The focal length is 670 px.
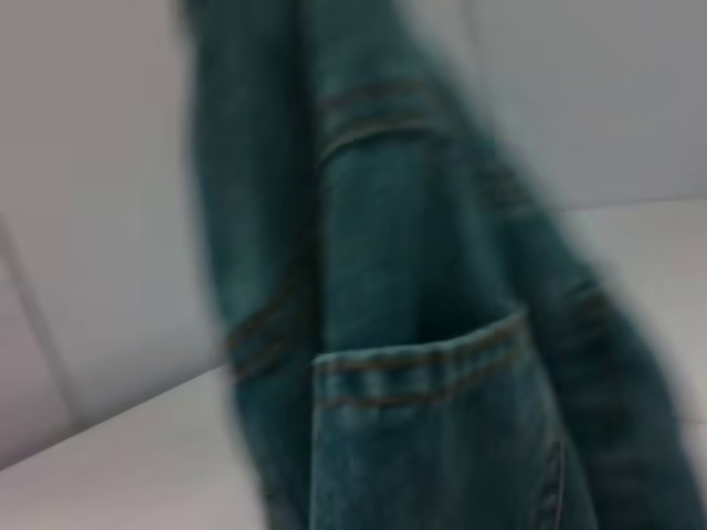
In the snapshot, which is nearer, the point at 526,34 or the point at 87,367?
the point at 87,367

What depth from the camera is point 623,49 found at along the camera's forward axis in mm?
927

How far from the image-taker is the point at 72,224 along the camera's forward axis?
2.078 feet

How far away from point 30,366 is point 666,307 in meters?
0.579

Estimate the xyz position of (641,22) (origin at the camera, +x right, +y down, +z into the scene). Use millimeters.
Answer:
(374, -325, 899)

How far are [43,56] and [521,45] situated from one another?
68.6cm

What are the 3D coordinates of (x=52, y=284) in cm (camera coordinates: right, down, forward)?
(-28.7, 1.7, 62.9)

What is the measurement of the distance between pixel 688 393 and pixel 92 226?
0.527 metres

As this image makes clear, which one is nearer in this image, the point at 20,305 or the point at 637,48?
the point at 20,305

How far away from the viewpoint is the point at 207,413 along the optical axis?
2.020ft

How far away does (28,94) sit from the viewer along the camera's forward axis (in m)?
0.603

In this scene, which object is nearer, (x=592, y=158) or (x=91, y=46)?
(x=91, y=46)

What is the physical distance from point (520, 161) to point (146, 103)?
634 mm

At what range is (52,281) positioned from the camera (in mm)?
629

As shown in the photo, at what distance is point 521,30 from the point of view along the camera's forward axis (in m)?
1.012

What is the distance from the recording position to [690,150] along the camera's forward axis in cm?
91.8

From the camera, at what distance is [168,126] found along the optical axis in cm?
68.4
